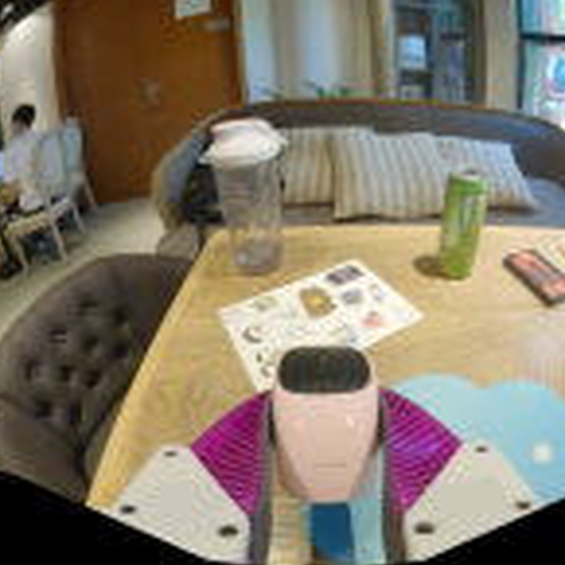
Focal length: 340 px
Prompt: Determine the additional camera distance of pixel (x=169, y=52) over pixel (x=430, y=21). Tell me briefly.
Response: I'd say 0.64 m.

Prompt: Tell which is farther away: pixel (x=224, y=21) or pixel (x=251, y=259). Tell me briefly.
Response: Pixel (x=224, y=21) is further.

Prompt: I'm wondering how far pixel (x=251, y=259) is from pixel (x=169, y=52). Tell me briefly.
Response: I'd say 3.02 m.

